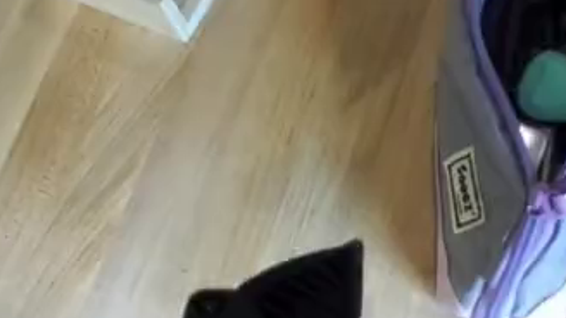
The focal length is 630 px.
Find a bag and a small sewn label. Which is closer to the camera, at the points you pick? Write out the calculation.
Bag: at (518, 215), depth ~ 28.2 cm
Small sewn label: at (468, 215), depth ~ 31.3 cm
Depths: 28.2 < 31.3
Closer to the camera: bag
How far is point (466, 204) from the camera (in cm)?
31.4
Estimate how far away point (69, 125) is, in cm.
40.9
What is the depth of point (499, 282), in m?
0.299
